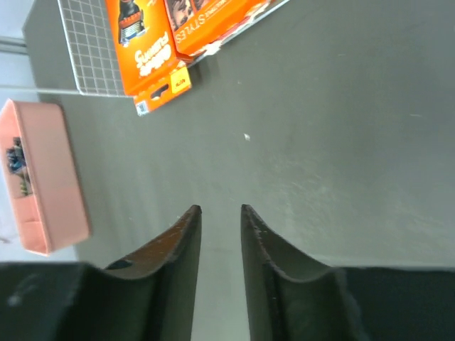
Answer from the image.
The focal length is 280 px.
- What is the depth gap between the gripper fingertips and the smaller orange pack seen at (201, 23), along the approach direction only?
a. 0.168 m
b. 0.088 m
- a
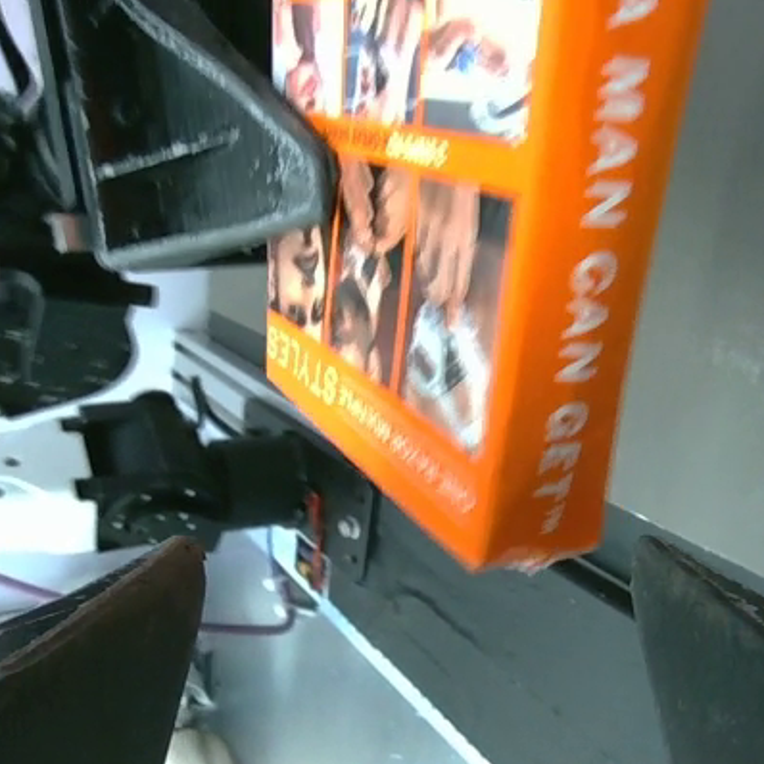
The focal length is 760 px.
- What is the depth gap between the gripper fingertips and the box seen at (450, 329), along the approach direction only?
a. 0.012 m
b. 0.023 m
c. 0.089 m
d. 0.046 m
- a
